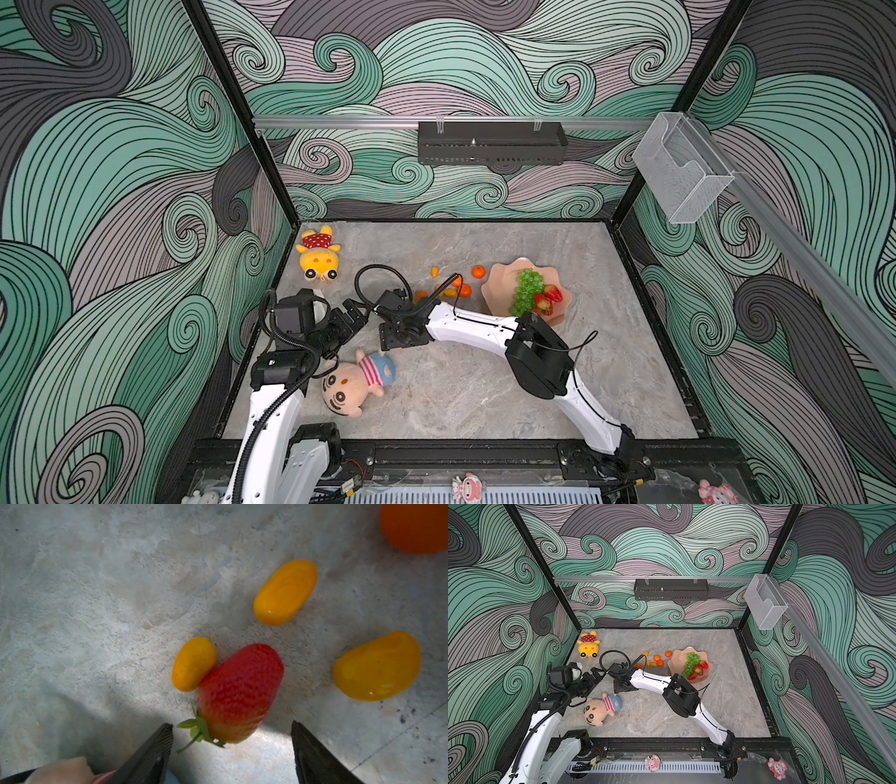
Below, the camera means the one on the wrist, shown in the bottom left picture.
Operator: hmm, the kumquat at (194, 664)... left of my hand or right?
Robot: To line up with the kumquat at (194, 664), the gripper must shift left.
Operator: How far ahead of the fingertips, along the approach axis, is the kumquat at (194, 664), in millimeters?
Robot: The remaining forward travel before the fingers are even with the kumquat at (194, 664) is 16 mm.
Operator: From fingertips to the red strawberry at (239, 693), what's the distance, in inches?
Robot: Right now, the red strawberry at (239, 693) is 1 in from the gripper tips.
